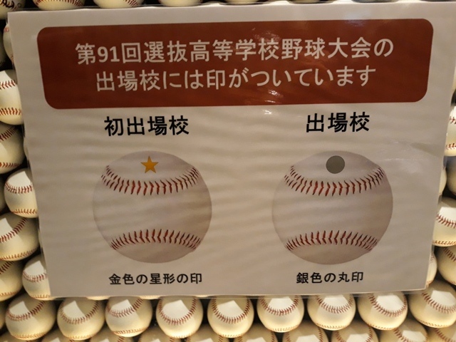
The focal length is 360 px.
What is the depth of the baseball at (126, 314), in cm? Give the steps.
Edge pixels: (105, 315), (152, 315)
Actual span: about 7.6 cm
Span in the image = 152 - 105 = 47 px
Depth = focal length * actual span / span in the image = 360 * 7.6 / 47 = 58.2 cm
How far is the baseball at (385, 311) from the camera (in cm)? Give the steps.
Edge pixels: (357, 309), (407, 309)
Actual span: about 7.9 cm
Span in the image = 407 - 357 = 50 px
Depth = focal length * actual span / span in the image = 360 * 7.9 / 50 = 56.9 cm
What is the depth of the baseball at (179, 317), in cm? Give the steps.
Edge pixels: (155, 317), (202, 317)
Actual span: about 7.4 cm
Span in the image = 202 - 155 = 47 px
Depth = focal length * actual span / span in the image = 360 * 7.4 / 47 = 56.7 cm
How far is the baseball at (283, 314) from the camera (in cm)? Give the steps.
Edge pixels: (257, 312), (304, 312)
Actual span: about 7.5 cm
Span in the image = 304 - 257 = 47 px
Depth = focal length * actual span / span in the image = 360 * 7.5 / 47 = 57.4 cm
